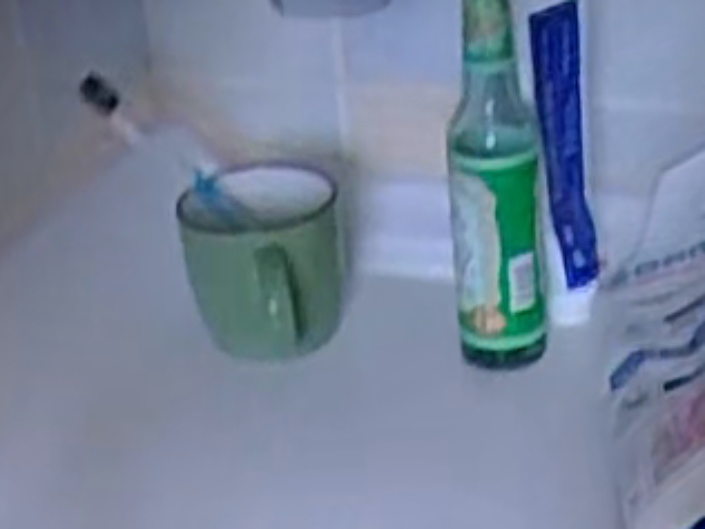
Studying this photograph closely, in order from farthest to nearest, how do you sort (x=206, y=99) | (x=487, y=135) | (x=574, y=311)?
(x=206, y=99), (x=574, y=311), (x=487, y=135)

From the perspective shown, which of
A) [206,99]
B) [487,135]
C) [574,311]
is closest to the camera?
[487,135]

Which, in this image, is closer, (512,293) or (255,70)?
(512,293)

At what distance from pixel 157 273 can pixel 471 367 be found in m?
0.181

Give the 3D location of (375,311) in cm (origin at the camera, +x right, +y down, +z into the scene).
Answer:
(1.4, 2.8, 86.6)

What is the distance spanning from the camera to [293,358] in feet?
2.698

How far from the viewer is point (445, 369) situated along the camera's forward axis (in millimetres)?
822

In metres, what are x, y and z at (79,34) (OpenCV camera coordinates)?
(-0.152, -0.131, 0.852)

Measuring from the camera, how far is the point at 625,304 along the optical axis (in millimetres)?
792

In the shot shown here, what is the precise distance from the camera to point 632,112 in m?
0.838

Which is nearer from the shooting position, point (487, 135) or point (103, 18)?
point (487, 135)

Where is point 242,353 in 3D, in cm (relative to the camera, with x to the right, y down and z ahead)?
(-5.9, 4.9, 82.0)

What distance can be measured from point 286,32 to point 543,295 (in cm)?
21.1

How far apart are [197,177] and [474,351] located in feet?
0.590

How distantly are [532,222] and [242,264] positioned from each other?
15.4cm

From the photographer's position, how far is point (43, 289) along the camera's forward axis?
81.8cm

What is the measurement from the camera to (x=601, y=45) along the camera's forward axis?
2.648ft

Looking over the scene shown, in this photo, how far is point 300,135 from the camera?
948 millimetres

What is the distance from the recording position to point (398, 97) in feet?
2.994

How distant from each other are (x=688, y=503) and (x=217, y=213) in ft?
1.005

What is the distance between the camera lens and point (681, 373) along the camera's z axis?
27.80 inches

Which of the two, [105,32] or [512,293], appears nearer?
[512,293]

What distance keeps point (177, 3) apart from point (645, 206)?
0.293 meters
